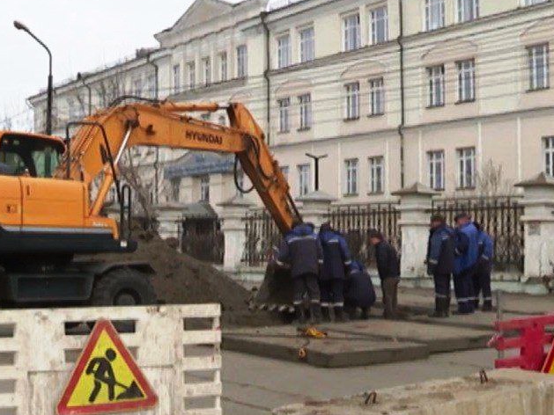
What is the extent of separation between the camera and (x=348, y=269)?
16.2m

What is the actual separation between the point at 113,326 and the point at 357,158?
40652mm

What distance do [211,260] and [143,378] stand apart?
24.3 meters

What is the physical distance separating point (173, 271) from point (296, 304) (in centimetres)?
363

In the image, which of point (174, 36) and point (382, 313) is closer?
point (382, 313)

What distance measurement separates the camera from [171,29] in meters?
57.2

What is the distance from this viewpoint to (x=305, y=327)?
46.1ft

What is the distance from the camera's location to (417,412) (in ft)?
20.2

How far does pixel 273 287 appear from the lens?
16.6 metres

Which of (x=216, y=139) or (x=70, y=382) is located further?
(x=216, y=139)

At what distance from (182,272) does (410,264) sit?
24.7 feet

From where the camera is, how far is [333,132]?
47.5 m

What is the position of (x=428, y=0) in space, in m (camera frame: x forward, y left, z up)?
(42.72, -6.79, 9.30)

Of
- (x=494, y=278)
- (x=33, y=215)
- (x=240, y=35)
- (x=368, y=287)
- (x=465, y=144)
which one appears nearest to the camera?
(x=33, y=215)

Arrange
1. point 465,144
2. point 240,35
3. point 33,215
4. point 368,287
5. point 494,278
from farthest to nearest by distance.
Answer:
1. point 240,35
2. point 465,144
3. point 494,278
4. point 368,287
5. point 33,215

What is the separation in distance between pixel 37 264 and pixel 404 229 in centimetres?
1151

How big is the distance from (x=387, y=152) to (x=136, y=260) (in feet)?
97.1

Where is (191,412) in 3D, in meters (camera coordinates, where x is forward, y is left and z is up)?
(6.25, 0.56, -1.35)

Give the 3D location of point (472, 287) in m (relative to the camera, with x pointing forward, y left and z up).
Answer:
(18.07, -3.71, -1.51)

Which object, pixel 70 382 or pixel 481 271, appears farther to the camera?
pixel 481 271

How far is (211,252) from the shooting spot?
3041 cm

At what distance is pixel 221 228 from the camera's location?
29466 millimetres

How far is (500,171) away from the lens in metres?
39.6
